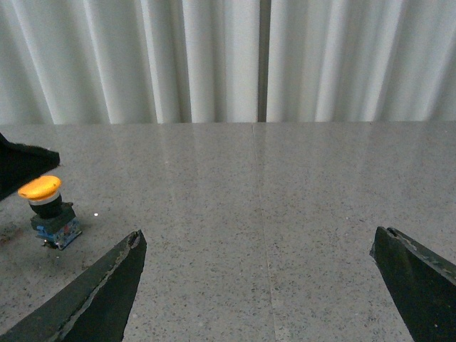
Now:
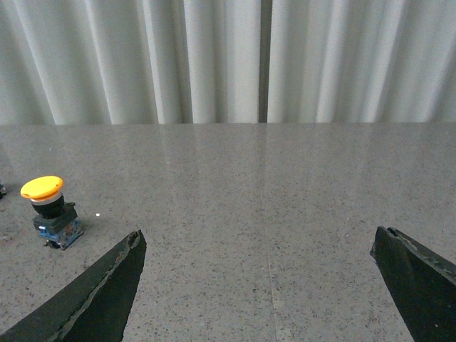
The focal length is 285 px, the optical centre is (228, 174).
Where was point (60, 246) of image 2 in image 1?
[58, 246]
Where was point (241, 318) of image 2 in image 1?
[239, 317]
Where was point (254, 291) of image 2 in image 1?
[252, 290]
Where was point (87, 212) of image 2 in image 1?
[86, 212]
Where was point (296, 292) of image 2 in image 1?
[294, 292]
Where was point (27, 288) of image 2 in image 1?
[25, 288]
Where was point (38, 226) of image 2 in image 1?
[36, 226]
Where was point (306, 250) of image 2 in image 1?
[305, 249]
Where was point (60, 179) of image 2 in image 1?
[58, 179]
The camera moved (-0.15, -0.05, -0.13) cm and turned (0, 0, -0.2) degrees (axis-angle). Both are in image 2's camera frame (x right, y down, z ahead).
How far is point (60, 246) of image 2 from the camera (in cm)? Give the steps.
Same point in image 1: (58, 246)
Lens distortion: small
Corrected for the turn = (58, 246) rotated by (0, 0, 0.2) degrees = (58, 245)
Parallax in x = 58 − 60 = -2 px, too small to triangulate
Depth by eye ≈ 31.6 cm
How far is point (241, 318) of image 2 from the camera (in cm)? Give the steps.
Same point in image 1: (239, 317)
Lens distortion: small
Corrected for the turn = (239, 317) rotated by (0, 0, 0.2) degrees = (239, 317)
Parallax in x = 239 − 241 = -2 px, too small to triangulate
Depth by eye ≈ 24.6 cm
